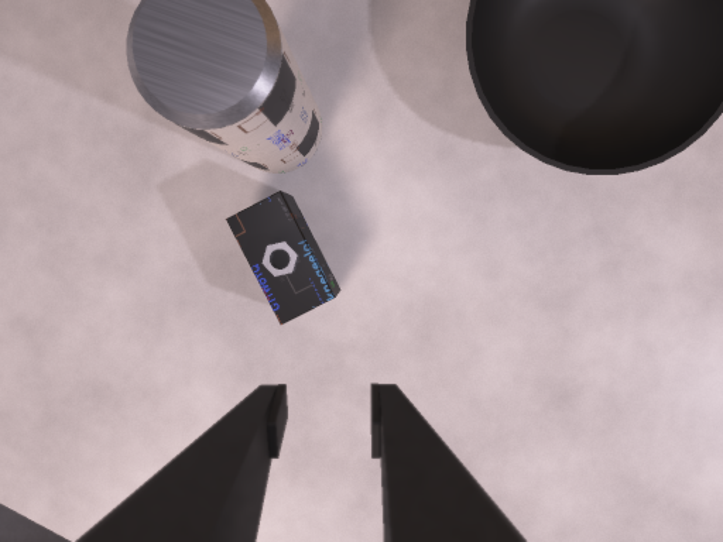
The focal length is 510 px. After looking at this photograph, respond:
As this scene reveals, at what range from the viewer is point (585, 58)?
290 mm

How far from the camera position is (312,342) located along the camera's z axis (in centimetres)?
31.1

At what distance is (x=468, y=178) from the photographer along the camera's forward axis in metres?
0.30

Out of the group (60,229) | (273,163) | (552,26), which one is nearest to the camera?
(273,163)

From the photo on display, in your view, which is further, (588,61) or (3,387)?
(3,387)

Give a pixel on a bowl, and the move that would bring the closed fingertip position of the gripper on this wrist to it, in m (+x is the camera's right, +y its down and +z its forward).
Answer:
[598,78], offset (0.143, -0.145, 0.150)

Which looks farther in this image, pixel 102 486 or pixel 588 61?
pixel 102 486

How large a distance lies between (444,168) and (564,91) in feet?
0.26

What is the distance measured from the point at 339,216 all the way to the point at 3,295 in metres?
0.21

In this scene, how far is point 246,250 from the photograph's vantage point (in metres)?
0.27

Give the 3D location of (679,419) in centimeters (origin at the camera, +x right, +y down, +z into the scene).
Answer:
(19.1, 8.9, 30.7)

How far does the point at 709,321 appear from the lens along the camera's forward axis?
11.89 inches

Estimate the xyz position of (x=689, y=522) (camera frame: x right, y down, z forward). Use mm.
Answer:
(199, 153, 311)

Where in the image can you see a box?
(276,229)

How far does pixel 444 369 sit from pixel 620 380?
105 millimetres

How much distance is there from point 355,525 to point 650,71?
0.32 m

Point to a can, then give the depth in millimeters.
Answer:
(225,78), 169 millimeters

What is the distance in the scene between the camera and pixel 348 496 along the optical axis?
12.47 inches

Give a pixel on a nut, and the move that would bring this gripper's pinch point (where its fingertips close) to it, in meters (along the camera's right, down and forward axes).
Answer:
(273, 266), offset (-0.036, -0.038, 0.121)

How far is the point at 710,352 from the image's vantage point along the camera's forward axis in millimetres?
303

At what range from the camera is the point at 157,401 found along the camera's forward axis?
12.46 inches
